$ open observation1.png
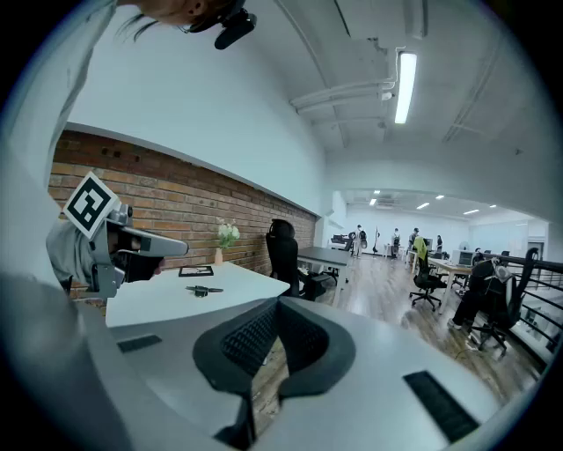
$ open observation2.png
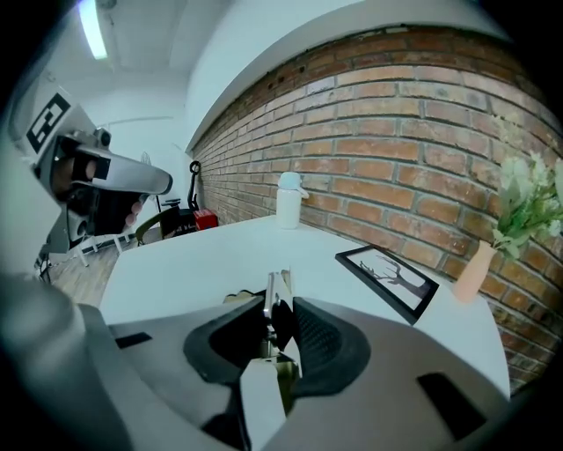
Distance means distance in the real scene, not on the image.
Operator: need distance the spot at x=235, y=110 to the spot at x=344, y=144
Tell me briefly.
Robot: About 82.6 centimeters.
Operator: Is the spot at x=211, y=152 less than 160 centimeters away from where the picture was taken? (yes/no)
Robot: Yes.
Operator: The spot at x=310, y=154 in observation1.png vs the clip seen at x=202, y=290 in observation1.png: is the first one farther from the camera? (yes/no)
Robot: Yes.
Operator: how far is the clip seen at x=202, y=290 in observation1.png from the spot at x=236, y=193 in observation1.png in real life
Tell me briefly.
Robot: Straight line: 81.3 centimeters.
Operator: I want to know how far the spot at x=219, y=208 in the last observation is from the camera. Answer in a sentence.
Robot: That's 125.5 centimeters.
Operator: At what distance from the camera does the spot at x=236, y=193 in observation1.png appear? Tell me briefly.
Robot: Close to 107.3 centimeters.
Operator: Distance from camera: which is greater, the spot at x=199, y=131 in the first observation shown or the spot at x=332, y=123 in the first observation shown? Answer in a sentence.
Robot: The farther one is the spot at x=332, y=123 in the first observation shown.
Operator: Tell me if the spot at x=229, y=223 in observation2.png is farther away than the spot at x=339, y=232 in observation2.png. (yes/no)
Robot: Yes.
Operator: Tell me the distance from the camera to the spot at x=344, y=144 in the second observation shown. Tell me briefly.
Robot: Maybe 32.8 centimeters.
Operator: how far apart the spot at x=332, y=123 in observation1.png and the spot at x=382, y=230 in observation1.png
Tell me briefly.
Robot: Around 423.2 centimeters, point to point.
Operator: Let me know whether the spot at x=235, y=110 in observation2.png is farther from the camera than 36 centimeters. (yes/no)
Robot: Yes.
